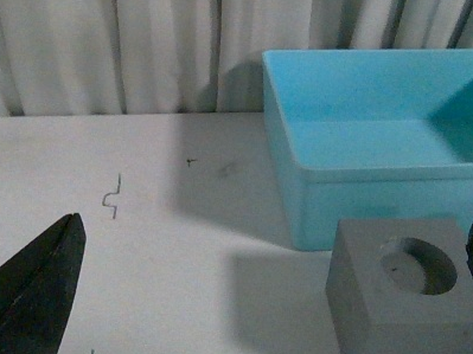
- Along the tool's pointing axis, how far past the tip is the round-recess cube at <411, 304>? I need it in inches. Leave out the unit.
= 4.5
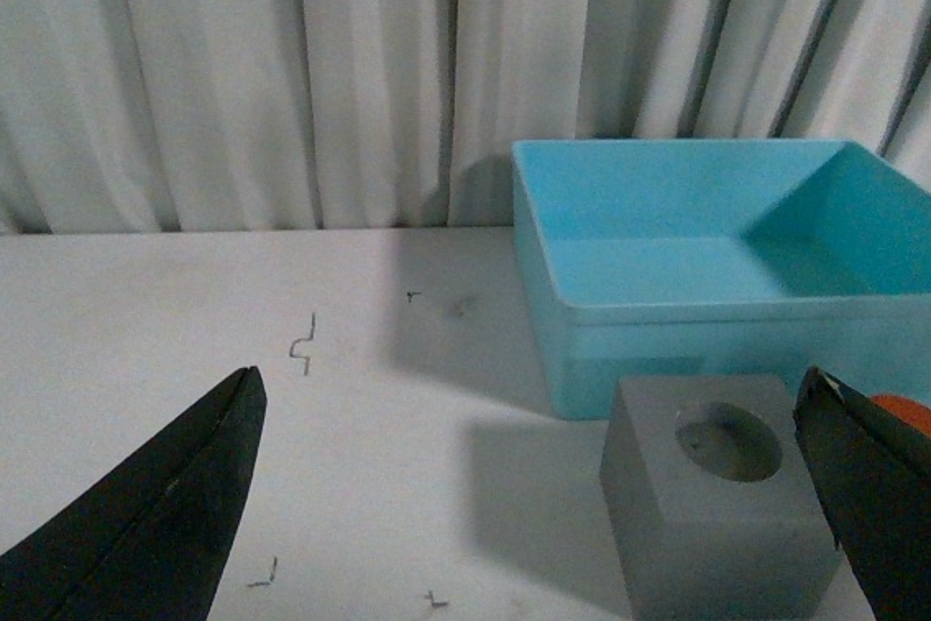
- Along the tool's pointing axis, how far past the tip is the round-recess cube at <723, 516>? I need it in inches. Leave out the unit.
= 4.0
